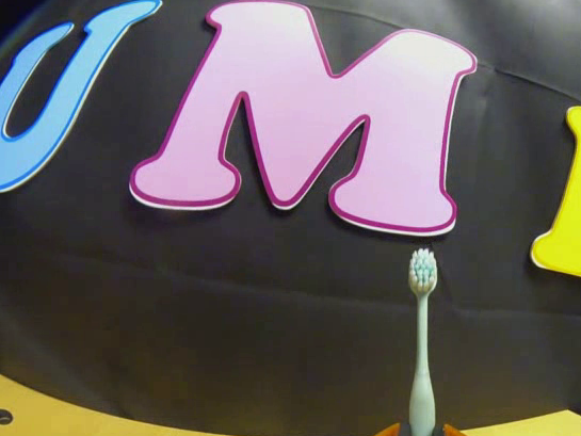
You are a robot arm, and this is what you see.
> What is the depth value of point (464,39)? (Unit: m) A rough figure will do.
0.38 metres
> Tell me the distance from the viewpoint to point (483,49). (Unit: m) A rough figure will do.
0.38 metres
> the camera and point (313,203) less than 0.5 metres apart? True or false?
true
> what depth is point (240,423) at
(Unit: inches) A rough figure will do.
15 inches
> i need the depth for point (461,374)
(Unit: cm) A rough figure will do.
35 centimetres
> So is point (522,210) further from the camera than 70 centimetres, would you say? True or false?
false
